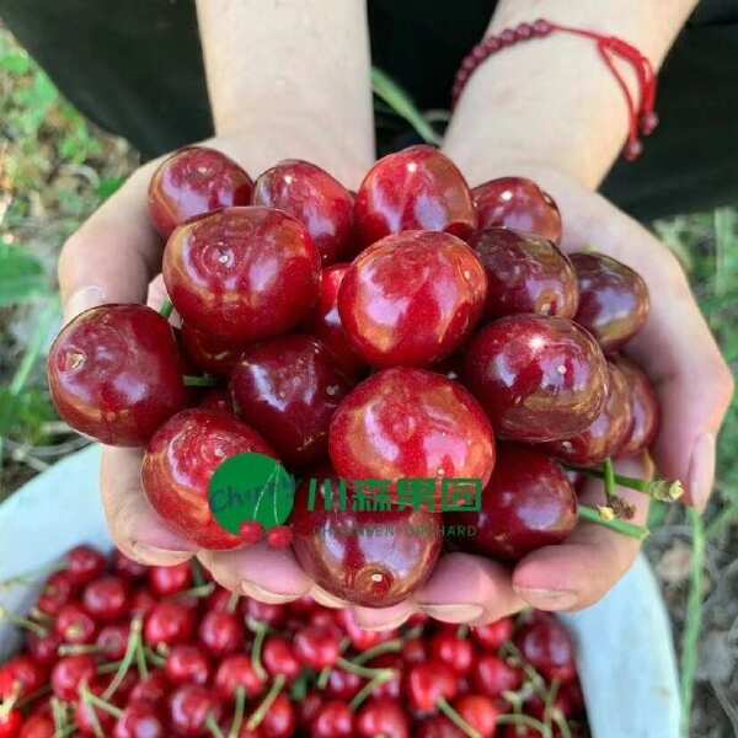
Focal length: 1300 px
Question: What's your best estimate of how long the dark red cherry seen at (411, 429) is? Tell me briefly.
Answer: Probably 32 mm.

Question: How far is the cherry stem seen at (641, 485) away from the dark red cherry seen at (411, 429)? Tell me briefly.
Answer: ~63 mm

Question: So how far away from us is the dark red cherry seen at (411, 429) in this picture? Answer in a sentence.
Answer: It's 252 mm away.

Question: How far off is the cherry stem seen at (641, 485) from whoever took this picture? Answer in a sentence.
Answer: The depth is 286 mm.

